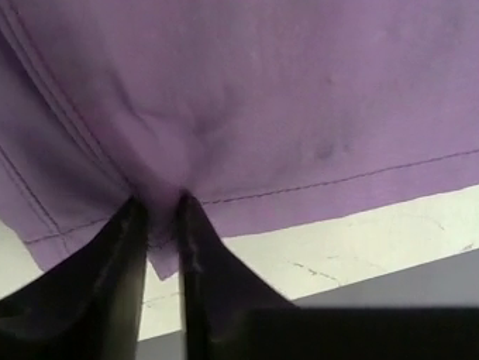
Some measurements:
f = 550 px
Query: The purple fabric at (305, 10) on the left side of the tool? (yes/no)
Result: No
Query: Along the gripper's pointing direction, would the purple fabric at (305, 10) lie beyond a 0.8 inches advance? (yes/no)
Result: No
